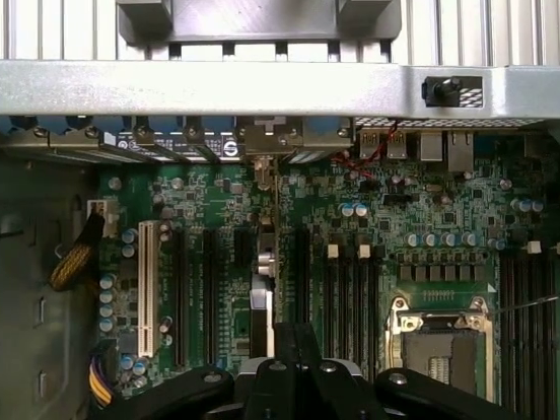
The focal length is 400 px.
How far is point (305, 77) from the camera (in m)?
0.121
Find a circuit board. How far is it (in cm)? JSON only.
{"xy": [419, 232], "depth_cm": 27.5}
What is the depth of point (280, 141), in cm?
16.2
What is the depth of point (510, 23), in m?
0.305
